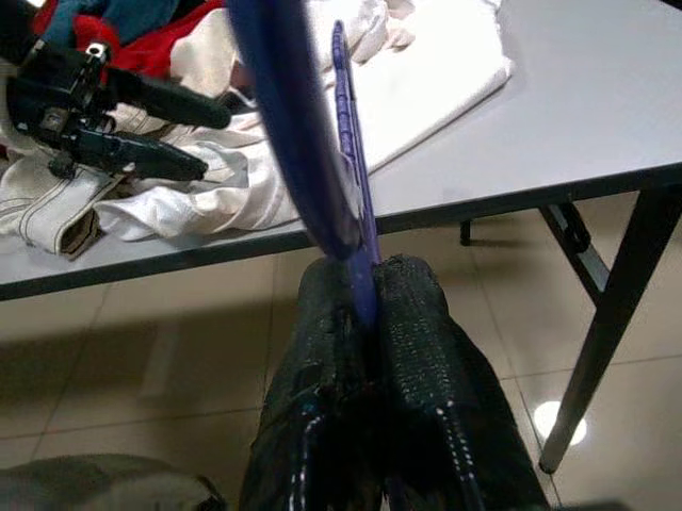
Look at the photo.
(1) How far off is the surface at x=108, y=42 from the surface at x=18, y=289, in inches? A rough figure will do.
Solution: 9 inches
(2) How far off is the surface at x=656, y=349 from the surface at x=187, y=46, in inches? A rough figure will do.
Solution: 40 inches
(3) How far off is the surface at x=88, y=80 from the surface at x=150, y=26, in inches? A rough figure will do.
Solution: 7 inches
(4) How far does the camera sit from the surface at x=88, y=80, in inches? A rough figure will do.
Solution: 10 inches
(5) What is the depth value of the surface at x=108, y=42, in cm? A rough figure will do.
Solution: 38 centimeters
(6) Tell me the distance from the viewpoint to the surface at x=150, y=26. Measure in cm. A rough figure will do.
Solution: 41 centimeters
